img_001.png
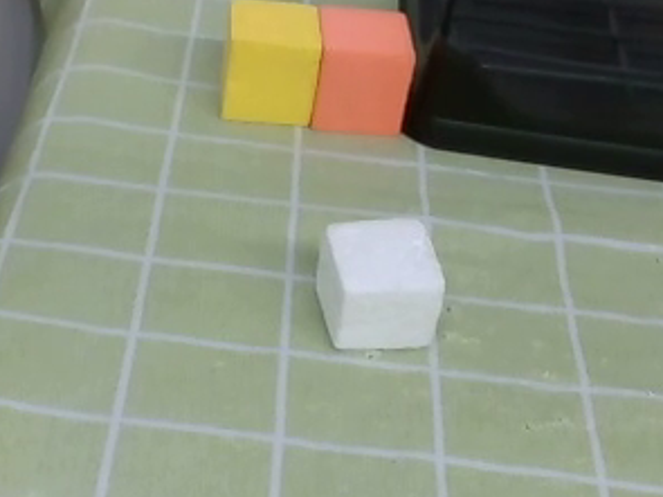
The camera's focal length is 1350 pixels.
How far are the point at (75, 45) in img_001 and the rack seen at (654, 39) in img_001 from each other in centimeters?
Just about 24.4 cm.

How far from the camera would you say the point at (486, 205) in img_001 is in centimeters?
50.9 cm or so.

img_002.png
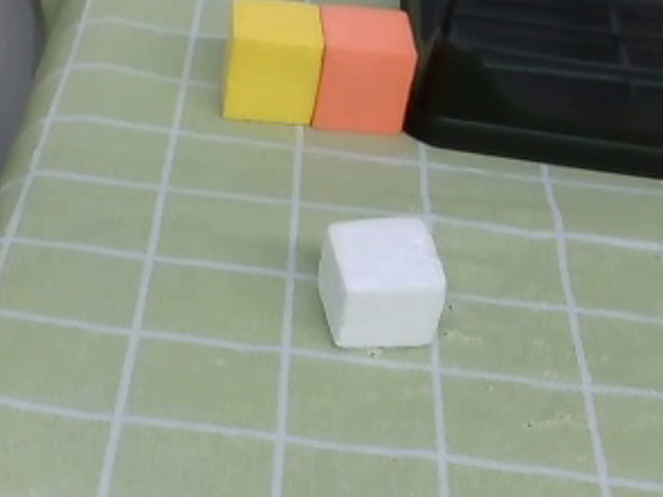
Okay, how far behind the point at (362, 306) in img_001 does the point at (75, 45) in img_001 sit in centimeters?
I'd say 14.5 cm.

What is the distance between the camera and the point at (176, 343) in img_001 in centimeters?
That's 41.9 cm.

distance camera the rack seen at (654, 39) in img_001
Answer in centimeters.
It's 59.6 cm away.

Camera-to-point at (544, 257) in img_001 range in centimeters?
Roughly 48.7 cm from the viewpoint.

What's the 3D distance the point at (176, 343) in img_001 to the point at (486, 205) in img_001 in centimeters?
It comes to 14.6 cm.

